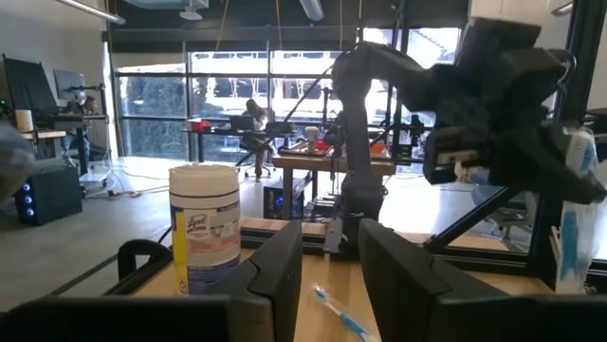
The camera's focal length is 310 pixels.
What's the distance from my viewpoint to the blue-bristled toothbrush located at (321, 294) in mm? 506 millimeters
Is moving up or moving down in the wrist cam view what aims the gripper at the blue-bristled toothbrush located at (321, 294)? down
